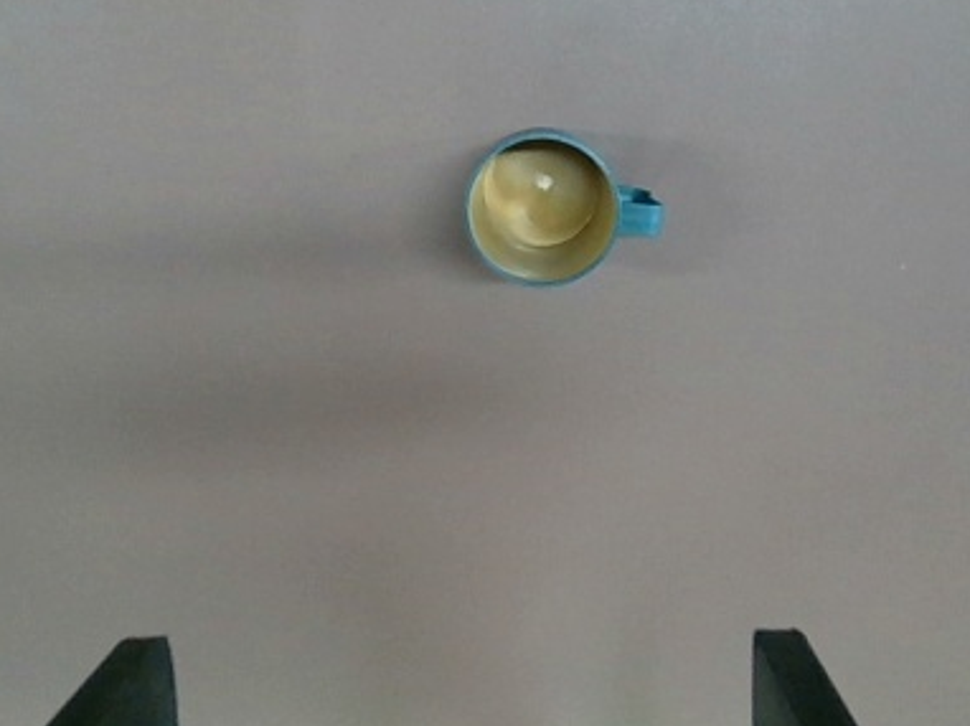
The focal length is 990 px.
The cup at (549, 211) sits 61 cm from the camera.
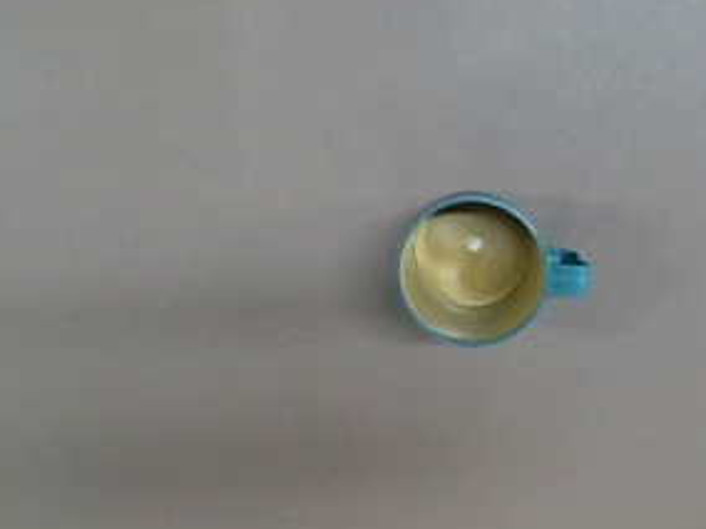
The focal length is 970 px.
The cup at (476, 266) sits 61 cm from the camera.
